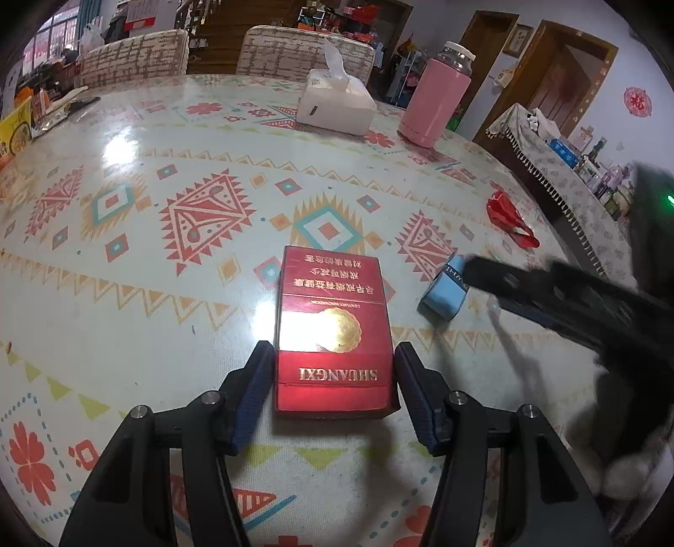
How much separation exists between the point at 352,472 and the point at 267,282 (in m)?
0.115

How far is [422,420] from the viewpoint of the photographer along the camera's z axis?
0.242ft

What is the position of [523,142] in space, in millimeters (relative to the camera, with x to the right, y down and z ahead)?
(1086, -801, 1043)

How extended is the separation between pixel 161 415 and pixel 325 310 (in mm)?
84

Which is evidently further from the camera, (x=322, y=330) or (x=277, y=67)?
(x=277, y=67)

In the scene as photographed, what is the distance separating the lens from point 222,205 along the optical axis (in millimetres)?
174

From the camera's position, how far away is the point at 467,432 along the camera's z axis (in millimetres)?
58

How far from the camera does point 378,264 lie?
0.147 m

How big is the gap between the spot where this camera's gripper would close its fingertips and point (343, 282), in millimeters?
34

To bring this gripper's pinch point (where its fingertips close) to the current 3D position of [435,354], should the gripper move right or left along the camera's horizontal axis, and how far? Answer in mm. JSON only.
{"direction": "right", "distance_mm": 64}

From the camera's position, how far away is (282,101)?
1.071 feet

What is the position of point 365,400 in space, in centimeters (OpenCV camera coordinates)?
(1.3, 5.1, 10.1)

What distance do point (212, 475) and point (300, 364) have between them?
0.204ft

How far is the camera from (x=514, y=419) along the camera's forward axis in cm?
6.2

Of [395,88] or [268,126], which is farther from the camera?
[395,88]

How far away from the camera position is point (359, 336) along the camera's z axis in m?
0.117

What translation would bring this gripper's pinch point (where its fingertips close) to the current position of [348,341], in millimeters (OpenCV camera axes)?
(6, -7, -16)

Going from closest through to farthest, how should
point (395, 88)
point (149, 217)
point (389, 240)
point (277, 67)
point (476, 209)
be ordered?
point (149, 217) < point (389, 240) < point (476, 209) < point (277, 67) < point (395, 88)

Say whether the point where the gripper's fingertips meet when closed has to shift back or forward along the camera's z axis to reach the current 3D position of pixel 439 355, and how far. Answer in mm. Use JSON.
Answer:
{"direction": "forward", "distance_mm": 23}

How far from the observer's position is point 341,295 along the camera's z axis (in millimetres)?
128

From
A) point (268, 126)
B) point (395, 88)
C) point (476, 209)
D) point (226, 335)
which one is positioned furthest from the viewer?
point (395, 88)

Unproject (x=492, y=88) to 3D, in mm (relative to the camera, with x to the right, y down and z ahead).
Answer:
(1612, -1972, 1745)

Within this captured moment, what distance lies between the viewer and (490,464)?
4.56 inches

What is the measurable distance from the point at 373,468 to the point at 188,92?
52.5 cm

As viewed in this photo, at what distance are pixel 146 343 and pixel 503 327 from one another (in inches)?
10.07

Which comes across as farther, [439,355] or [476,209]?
[476,209]

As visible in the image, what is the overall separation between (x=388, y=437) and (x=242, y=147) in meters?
0.271
